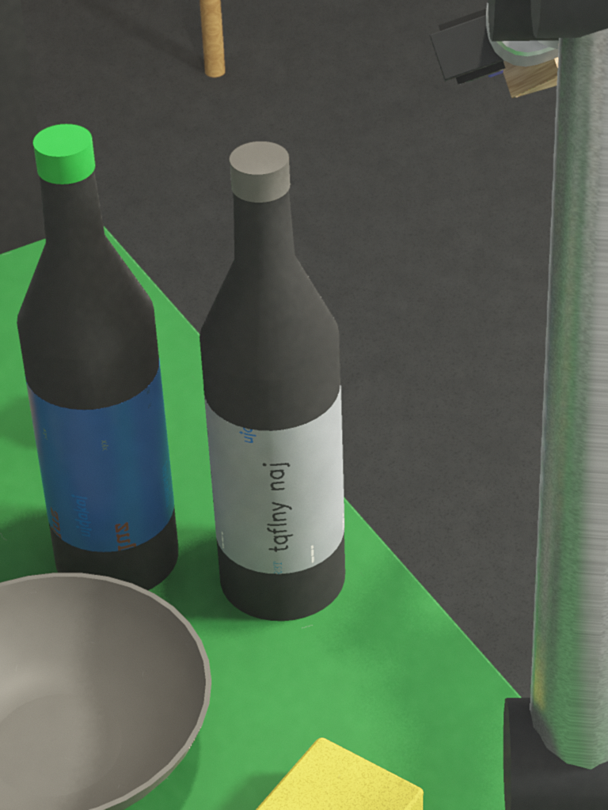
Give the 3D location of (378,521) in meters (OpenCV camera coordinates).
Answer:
(0.079, 0.123, 2.115)

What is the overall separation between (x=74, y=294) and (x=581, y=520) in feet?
1.187

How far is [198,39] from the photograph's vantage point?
2881 mm

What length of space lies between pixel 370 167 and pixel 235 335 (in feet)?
5.214

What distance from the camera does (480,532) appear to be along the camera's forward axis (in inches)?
82.56

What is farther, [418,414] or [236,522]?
[418,414]

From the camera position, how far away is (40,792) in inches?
42.74

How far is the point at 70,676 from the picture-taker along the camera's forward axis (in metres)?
1.147

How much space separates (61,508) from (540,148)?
5.234 ft

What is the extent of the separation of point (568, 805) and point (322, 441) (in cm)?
28.7

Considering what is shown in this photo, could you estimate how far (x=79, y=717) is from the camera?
112.5 cm

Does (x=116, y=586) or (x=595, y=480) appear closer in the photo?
(x=595, y=480)

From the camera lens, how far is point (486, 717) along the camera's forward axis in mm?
1121

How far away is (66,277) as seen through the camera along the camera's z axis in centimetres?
106.5

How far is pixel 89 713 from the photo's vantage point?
1127 mm

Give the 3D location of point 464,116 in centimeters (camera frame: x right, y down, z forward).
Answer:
(21.6, -38.9, 270.3)

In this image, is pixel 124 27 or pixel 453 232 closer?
pixel 453 232

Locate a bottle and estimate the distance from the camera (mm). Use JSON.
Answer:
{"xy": [94, 384], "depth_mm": 1090}
